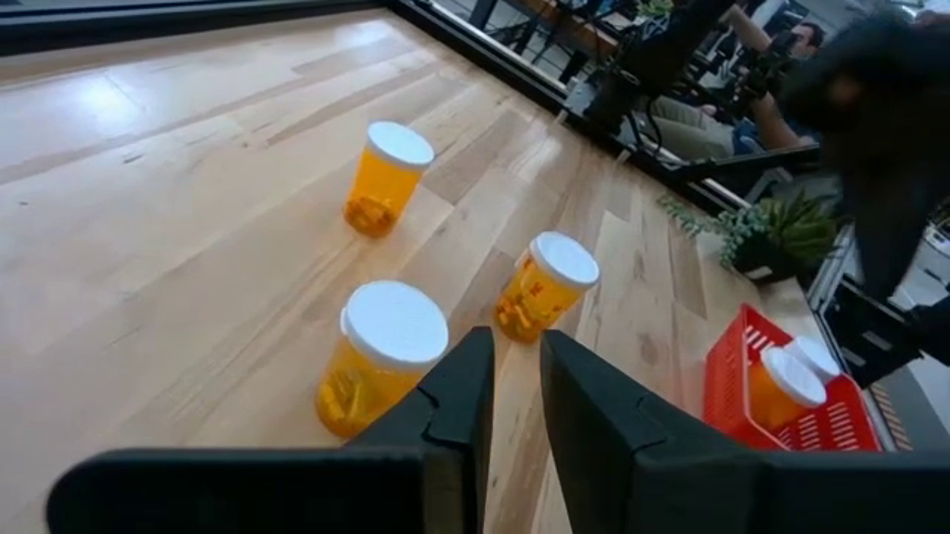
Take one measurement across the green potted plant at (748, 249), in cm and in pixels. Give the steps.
True size ~ 8.8 cm
Edges: (748, 207), (749, 278)
Size in the image = sqrt((749 - 748)**2 + (278 - 207)**2) = 71 px
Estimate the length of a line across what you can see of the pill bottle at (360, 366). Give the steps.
True size ~ 7.6 cm
Edges: (319, 414), (423, 294)
Size in the image = sqrt((423 - 319)**2 + (414 - 294)**2) = 159 px
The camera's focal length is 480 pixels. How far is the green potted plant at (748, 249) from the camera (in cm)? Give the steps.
Depth = focal length * true size / size in the image = 480 * 8.8 / 71 = 59.5 cm
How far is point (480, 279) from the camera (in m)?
0.36
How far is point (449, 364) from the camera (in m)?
0.09
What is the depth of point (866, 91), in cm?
19.9
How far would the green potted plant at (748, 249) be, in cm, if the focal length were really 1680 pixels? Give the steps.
Depth = focal length * true size / size in the image = 1680 * 8.8 / 71 = 208.2 cm
